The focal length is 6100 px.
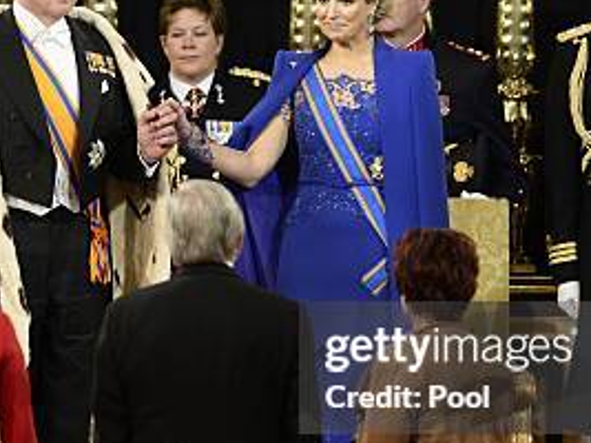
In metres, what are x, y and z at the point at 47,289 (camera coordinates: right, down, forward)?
(-0.67, 0.18, 16.58)

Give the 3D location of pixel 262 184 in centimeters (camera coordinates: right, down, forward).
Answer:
(-9, -10, 1675)

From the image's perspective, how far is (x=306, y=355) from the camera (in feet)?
43.6

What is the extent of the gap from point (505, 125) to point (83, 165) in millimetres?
3875

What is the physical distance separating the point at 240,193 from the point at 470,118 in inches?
113

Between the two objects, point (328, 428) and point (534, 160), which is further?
point (534, 160)

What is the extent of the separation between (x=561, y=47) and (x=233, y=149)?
3768 millimetres

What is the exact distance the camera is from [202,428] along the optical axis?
12796 millimetres

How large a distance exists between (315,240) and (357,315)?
23 cm

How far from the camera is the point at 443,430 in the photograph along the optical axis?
1277 cm

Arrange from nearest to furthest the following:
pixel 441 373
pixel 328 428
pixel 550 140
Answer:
pixel 441 373
pixel 328 428
pixel 550 140

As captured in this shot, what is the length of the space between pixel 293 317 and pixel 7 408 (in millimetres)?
993

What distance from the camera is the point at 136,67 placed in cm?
1715

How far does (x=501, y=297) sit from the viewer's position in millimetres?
17451

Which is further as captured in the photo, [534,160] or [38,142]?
[534,160]

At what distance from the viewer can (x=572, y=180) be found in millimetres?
19931

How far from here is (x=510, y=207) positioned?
1948cm

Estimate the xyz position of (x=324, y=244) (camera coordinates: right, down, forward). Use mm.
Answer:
(78, 63, 16504)

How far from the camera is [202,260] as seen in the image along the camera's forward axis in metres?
12.8

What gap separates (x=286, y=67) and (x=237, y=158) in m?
0.42

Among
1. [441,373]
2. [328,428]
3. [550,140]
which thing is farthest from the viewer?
[550,140]

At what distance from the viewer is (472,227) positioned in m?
17.8

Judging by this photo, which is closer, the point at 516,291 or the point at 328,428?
the point at 328,428
